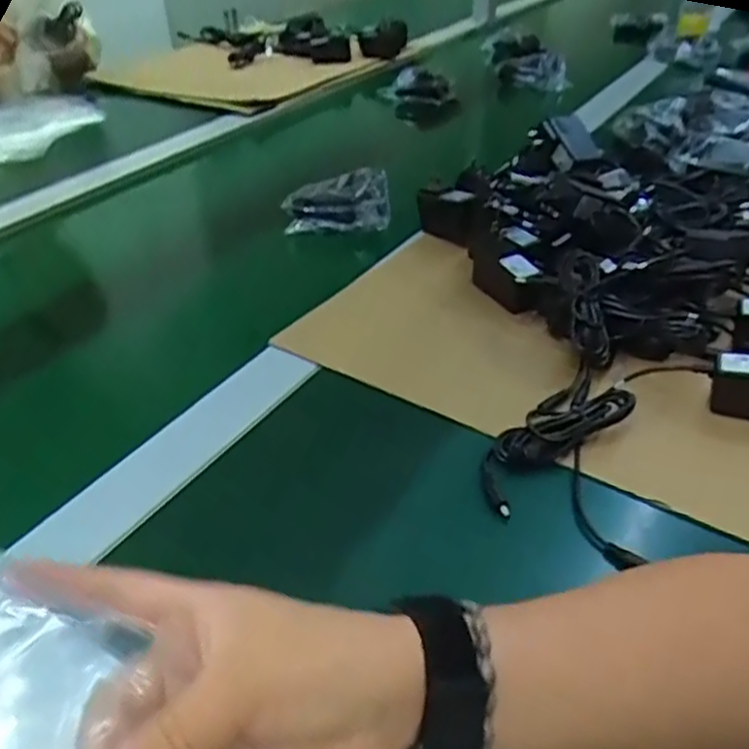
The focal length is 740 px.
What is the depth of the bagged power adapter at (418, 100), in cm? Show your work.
Endpoints: (399, 70), (447, 119)
True span ≈ 11.5 cm
Span in the image = √((447 - 399)² + (119 - 70)²) = 69 px
Depth = focal length × true span / span in the image = 740 × 11.5 / 69 = 123.3 cm
